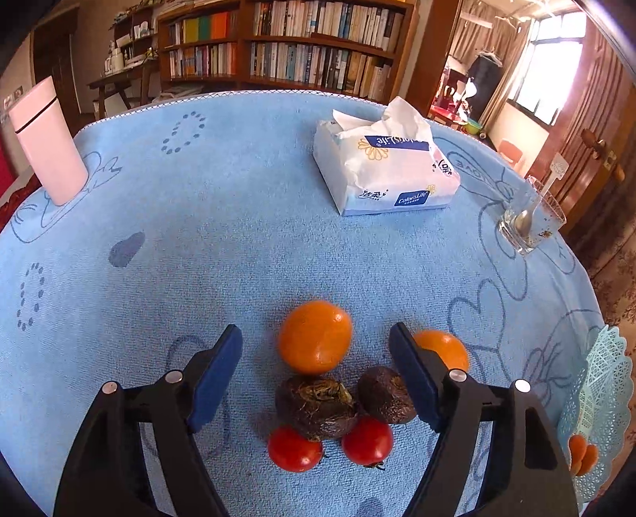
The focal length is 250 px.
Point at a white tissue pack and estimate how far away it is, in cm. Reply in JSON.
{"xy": [387, 164], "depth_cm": 17.5}
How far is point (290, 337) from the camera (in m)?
0.115
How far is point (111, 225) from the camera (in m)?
0.158
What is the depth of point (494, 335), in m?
0.153
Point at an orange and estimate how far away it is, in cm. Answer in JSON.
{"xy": [314, 338], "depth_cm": 11.3}
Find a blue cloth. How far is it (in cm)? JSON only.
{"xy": [204, 219], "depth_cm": 17.5}
